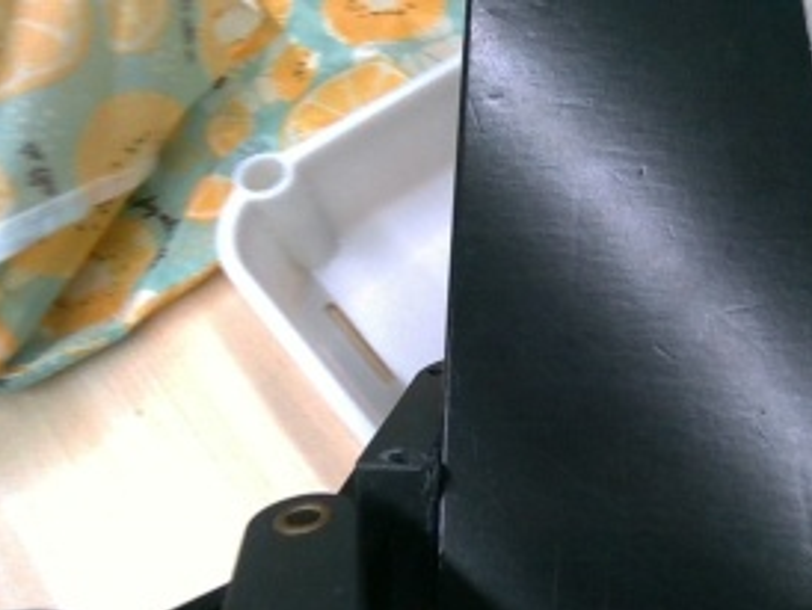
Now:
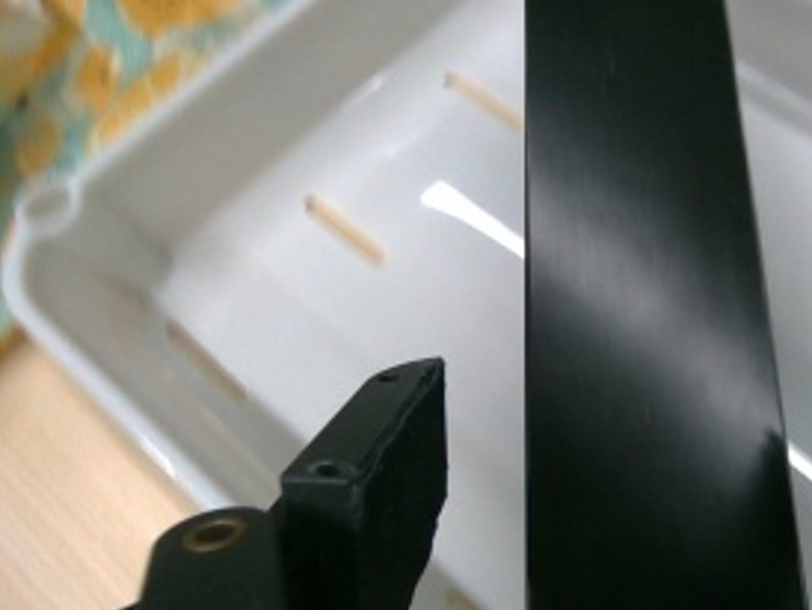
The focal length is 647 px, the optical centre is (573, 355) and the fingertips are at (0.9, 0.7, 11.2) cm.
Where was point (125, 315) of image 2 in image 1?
[292, 282]
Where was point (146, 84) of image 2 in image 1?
[345, 83]
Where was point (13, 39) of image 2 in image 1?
[230, 27]
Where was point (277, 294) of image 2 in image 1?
[428, 288]
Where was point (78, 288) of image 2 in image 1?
[266, 251]
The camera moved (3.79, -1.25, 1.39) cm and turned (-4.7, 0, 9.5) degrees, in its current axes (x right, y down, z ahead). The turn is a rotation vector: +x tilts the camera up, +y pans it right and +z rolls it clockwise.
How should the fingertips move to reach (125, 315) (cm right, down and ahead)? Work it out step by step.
Match in image 1: (292, 282)
Lens distortion: small
With the camera's turn undone = (292, 282) rotated by (4.7, 0, -9.5) degrees = (277, 276)
Parallax in x = 277 - 125 = 152 px
Pixels from centre = 277 - 573 = -296 px
Depth = (focal length × move right - pixels from centre × move ahead) / parallax = (647 × 3.79 - (-296) × 1.39) / 152 = (2452.13 - (-411.44)) / 152 = 2863.57 / 152 = 18.8 cm
Right of the camera ≈ -13.2 cm
Down from the camera ≈ -1.2 cm
From the fingertips = (right, down, depth) - fingertips = (-13.2, -1.2, 18.8) - (0.9, 0.7, 11.2) = (-14.1, -1.9, 7.6) cm
Between the fingers? no
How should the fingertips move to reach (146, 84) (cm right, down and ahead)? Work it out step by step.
Match in image 1: (345, 83)
Lens distortion: small
With the camera's turn undone = (345, 83) rotated by (4.7, 0, -9.5) degrees = (289, 62)
Parallax in x = 289 - 146 = 143 px
Pixels from centre = 289 - 573 = -284 px
Depth = (focal length × move right - pixels from centre × move ahead) / parallax = (647 × 3.79 - (-284) × 1.39) / 143 = (2452.13 - (-394.76)) / 143 = 2846.89 / 143 = 19.9 cm
Right of the camera ≈ -13.3 cm
Down from the camera ≈ -8.4 cm
From the fingertips = (right, down, depth) - fingertips = (-13.3, -8.4, 19.9) - (0.9, 0.7, 11.2) = (-14.2, -9.1, 8.7) cm
Between the fingers? no
